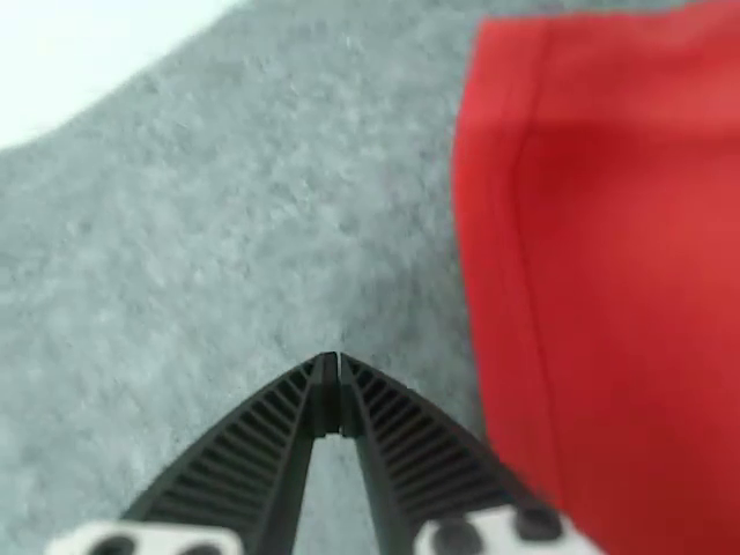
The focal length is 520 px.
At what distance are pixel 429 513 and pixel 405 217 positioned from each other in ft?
0.33

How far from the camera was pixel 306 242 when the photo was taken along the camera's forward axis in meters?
0.17

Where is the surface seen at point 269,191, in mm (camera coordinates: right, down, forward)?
(-34, -30, 179)

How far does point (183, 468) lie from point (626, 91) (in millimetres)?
140

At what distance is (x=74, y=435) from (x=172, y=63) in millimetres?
143

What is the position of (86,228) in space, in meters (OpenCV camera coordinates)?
(-0.107, -0.019, 0.199)

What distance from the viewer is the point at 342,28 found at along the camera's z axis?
183 millimetres

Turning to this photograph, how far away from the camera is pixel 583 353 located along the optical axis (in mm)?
132

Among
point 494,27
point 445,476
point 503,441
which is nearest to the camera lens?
point 445,476

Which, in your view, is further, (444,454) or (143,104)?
(143,104)

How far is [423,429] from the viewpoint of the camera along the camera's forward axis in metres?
0.10

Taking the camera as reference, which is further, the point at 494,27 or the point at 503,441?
the point at 494,27

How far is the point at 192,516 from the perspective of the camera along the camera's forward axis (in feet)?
0.26

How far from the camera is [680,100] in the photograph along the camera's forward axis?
13.7cm

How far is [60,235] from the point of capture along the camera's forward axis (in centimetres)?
20.2

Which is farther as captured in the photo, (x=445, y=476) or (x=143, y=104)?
(x=143, y=104)

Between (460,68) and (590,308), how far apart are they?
0.09 m

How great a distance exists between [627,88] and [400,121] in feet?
0.22

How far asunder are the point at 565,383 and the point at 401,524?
70 millimetres

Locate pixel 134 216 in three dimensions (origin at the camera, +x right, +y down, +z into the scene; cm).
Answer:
(-8.6, -2.3, 19.3)

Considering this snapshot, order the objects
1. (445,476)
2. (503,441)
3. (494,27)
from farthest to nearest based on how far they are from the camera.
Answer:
(494,27) > (503,441) > (445,476)

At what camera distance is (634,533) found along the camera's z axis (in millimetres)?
122

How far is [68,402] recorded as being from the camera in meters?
0.19
